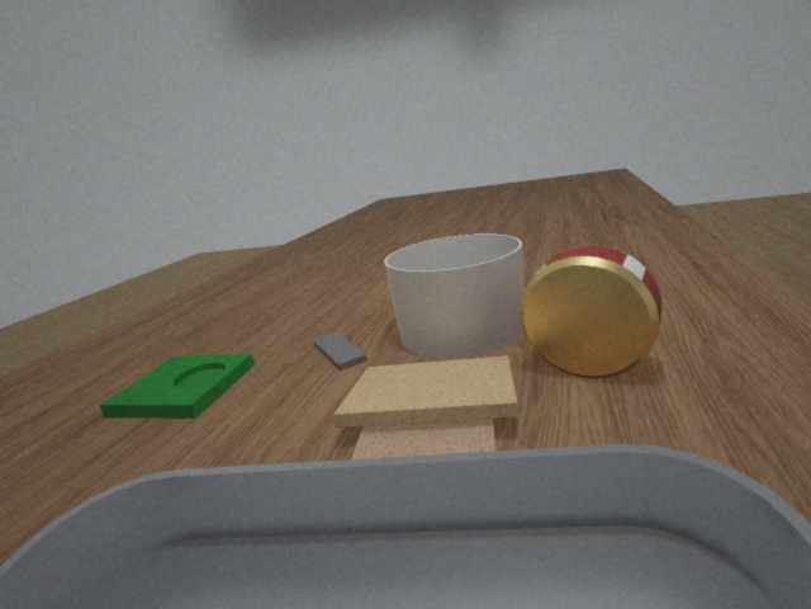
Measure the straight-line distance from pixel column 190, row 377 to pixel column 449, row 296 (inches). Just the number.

9.3

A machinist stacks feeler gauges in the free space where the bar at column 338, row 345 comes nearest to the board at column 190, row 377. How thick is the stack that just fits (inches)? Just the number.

2.2

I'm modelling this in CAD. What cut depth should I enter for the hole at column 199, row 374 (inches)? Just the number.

0.2

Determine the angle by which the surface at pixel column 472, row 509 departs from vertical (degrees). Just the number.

0

